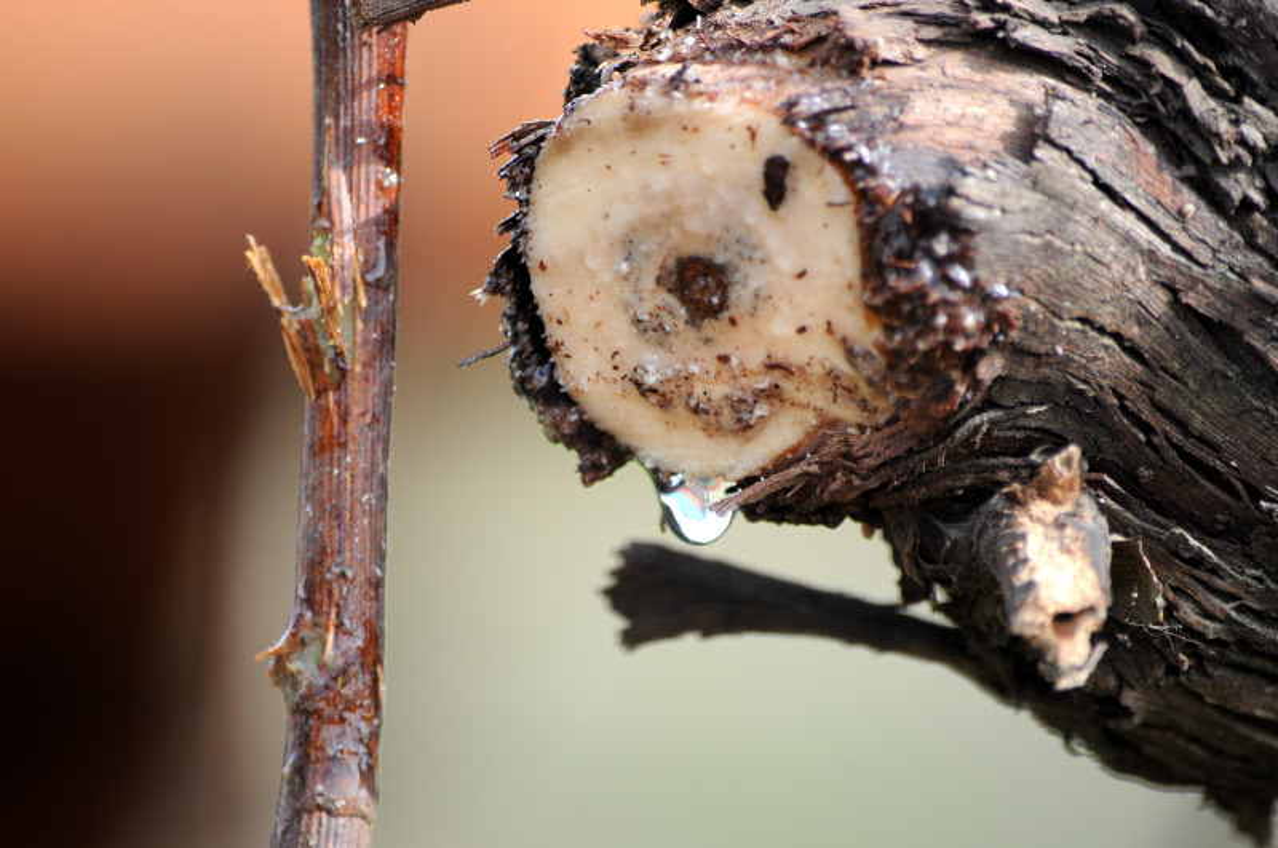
Q1. What's the range from the camera to the knot on branch seen at [1051, 566]? (in millimeters) No need to be exact. Return JSON.
A1. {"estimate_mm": 94}

Q2. Give me the direct distance from the knot on branch seen at [1051, 566] to the sap droplet seen at [694, 507]. (in millimeters) No need to be exact. Return JSON.
A2. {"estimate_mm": 32}

Q3. If you stretched a string from the cut end of branch seen at [698, 277] straight to the spot at [949, 329], how long would it be? (in millimeters) No need to be exact. Return JSON.
A3. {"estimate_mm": 20}

Q4. Need depth of the cut end of branch seen at [698, 277] from the camera. (in millimeters) No need to be exact. Return JSON.
A4. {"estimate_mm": 102}

